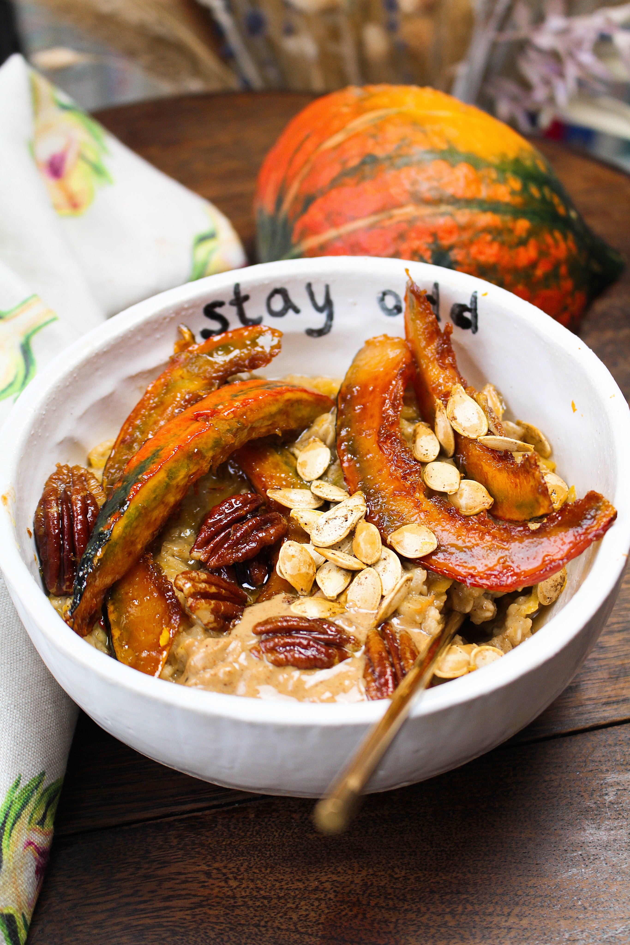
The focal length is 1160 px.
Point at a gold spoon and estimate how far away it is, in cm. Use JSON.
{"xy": [380, 737], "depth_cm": 24.4}
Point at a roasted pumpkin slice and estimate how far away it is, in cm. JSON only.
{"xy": [411, 500], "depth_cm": 30.1}
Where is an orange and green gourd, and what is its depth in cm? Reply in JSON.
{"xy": [428, 195], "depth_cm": 39.1}
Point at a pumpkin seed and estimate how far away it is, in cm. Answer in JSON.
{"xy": [444, 429], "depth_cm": 31.0}
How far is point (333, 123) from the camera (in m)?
0.418
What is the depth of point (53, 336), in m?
0.379
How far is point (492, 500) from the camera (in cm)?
30.1
